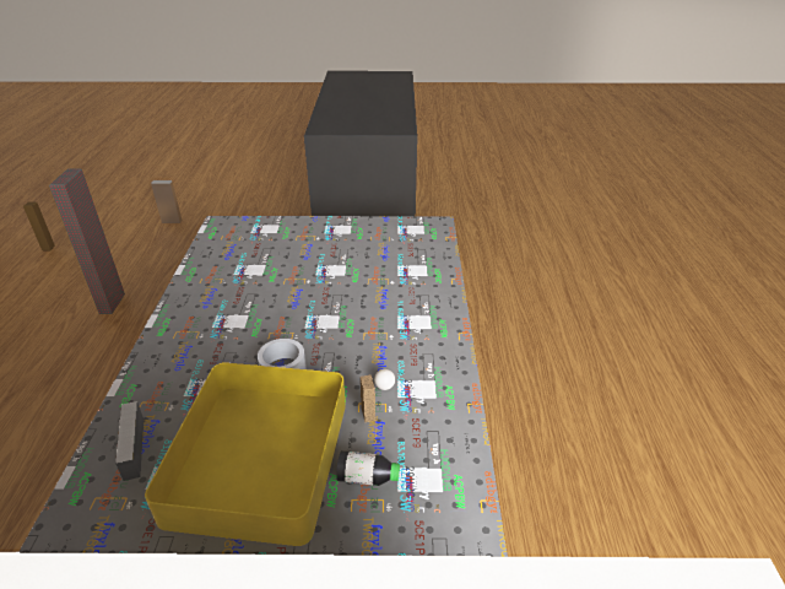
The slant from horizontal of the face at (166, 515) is 90°.
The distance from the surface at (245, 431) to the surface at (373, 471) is 279 mm.
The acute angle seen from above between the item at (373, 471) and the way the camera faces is 83°.
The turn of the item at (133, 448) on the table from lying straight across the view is 73°.
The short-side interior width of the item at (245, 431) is 259 mm.
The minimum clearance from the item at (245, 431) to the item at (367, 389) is 32 mm.
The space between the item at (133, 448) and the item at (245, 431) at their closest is 64 mm.
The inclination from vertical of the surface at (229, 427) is 90°.
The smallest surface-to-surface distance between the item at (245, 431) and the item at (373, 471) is 21 mm.
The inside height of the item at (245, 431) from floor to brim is 71 mm.
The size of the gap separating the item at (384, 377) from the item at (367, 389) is 40 mm.
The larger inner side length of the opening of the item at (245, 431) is 314 mm.
